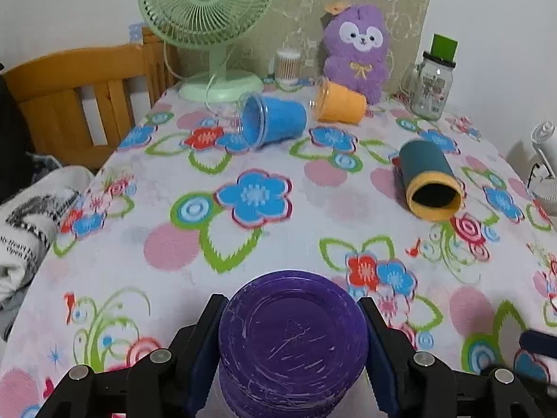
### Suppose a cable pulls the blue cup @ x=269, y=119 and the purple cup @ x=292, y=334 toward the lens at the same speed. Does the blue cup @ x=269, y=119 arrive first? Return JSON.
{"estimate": "no"}

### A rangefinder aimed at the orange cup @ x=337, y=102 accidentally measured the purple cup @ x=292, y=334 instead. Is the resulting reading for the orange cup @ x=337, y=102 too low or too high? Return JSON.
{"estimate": "too low"}

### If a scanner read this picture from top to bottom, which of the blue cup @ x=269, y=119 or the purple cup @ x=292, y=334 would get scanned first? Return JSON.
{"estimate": "the blue cup"}

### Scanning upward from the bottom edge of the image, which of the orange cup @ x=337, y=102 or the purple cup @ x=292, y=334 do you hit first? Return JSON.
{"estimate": "the purple cup"}

